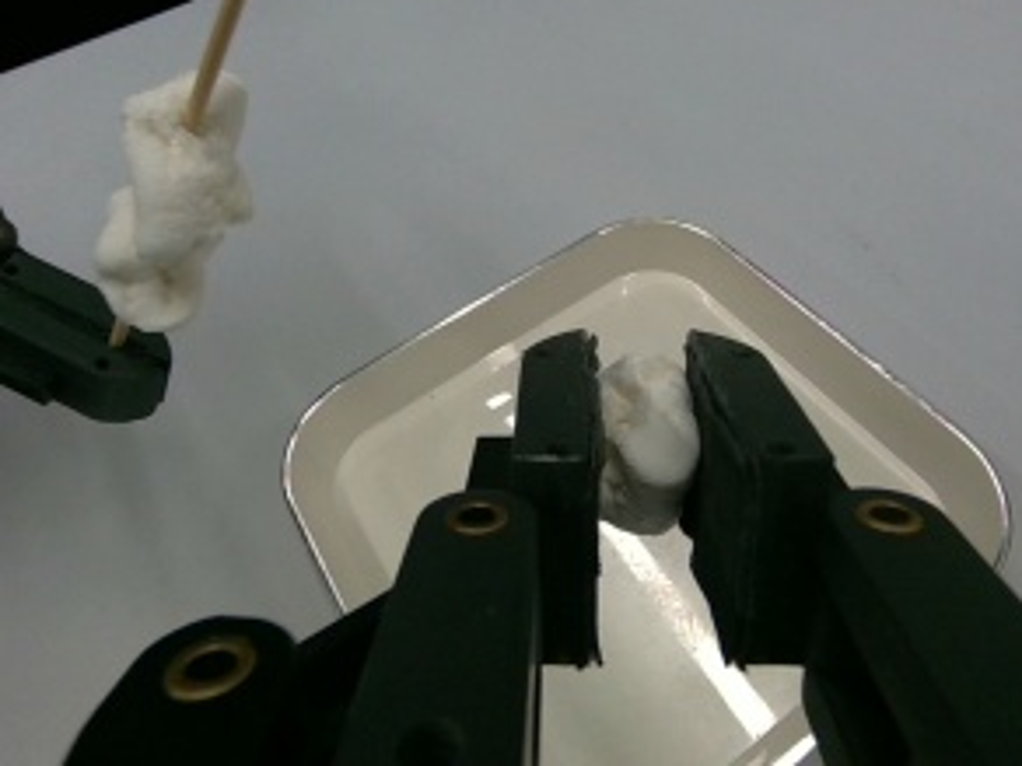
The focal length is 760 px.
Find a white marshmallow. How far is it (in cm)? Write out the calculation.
Pixel: (642, 383)
Endpoints: (649, 358), (649, 533)
Apparent span = 533 − 358 = 175 px
True span ≈ 2.2 cm
Distance from the camera = focal length × true span / apparent span = 760 × 2.2 / 175 = 9.6 cm
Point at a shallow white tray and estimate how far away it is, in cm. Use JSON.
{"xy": [649, 281], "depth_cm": 25.8}
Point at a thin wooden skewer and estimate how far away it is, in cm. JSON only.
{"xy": [201, 92], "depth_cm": 12.0}
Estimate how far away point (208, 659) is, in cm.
5.6
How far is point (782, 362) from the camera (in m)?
0.231
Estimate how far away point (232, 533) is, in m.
0.222
